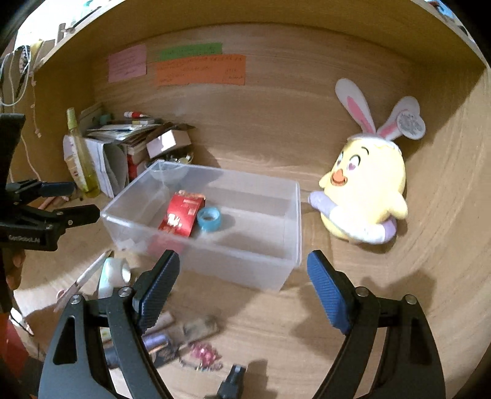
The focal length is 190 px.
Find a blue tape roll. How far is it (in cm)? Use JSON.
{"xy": [209, 218], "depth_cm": 31.1}
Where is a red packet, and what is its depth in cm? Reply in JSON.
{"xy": [181, 215], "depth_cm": 29.6}
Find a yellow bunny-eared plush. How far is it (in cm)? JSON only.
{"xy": [365, 190], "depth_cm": 21.9}
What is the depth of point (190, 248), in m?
0.20
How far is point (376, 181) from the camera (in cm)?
20.8
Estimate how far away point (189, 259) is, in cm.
21.5
